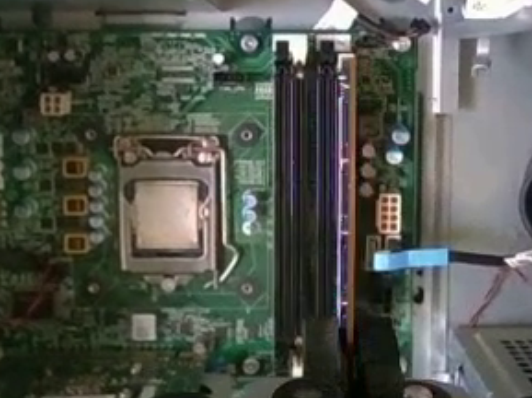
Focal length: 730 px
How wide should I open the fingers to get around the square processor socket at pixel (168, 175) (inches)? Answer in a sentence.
The estimated width of the square processor socket at pixel (168, 175) is 1.8 inches.
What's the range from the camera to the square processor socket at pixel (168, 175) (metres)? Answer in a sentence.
Looking through the camera, the square processor socket at pixel (168, 175) is about 0.347 metres away.
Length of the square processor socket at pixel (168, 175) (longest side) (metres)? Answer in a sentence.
The real-world length of the square processor socket at pixel (168, 175) comes to approximately 0.067 metres.
